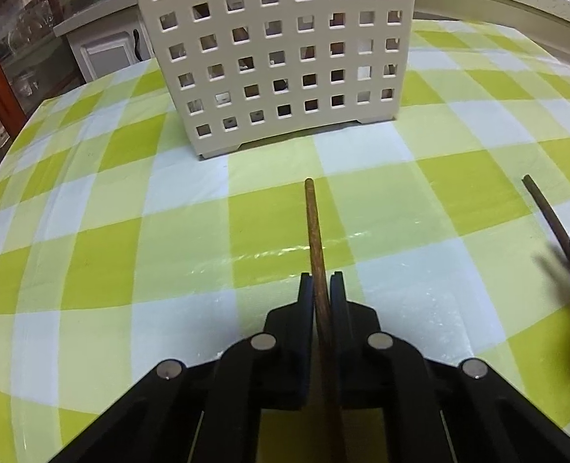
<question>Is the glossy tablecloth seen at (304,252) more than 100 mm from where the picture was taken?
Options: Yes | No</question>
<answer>Yes</answer>
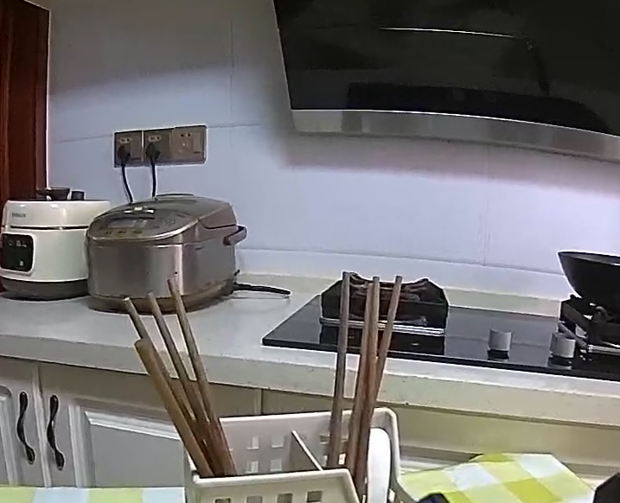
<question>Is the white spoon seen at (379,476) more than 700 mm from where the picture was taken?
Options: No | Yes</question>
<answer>No</answer>
